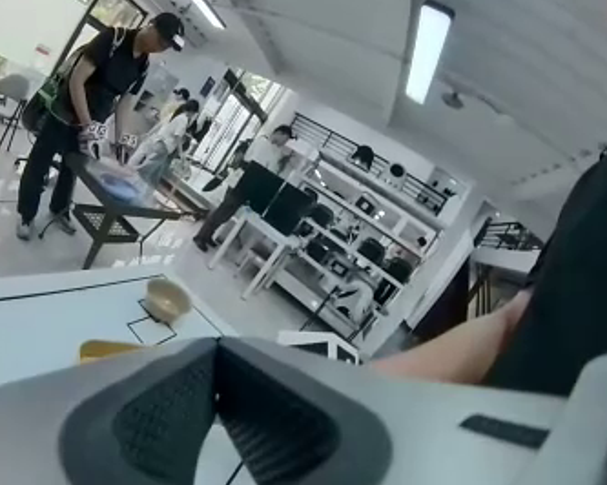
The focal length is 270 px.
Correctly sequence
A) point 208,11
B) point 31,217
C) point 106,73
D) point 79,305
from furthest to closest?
point 208,11
point 31,217
point 106,73
point 79,305

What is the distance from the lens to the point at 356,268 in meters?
3.518

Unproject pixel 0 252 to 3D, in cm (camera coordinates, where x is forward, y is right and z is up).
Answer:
(96.7, -168.4, -12.7)

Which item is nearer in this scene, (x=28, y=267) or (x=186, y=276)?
(x=28, y=267)

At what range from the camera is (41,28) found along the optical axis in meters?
1.818

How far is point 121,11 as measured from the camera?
265.0 centimetres

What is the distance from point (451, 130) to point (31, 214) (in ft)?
13.748

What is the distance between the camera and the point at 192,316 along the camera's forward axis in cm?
61.4

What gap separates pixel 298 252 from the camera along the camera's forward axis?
3.446 m

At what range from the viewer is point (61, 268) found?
128.0 cm

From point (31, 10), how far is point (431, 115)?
17.125 ft

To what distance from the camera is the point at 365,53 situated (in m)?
2.621

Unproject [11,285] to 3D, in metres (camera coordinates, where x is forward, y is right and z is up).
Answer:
(0.290, -0.464, -0.092)

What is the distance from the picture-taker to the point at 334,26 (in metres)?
2.367

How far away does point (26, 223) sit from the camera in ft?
3.900

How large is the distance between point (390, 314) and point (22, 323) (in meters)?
3.878

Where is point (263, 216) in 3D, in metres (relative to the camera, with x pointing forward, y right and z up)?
(2.861, -0.408, 0.273)

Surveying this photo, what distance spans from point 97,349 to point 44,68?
14.582 ft

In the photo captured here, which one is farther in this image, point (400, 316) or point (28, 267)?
point (400, 316)

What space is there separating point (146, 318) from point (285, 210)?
2421mm

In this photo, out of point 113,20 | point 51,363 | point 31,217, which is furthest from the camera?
point 113,20

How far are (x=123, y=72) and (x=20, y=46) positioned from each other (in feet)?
9.743
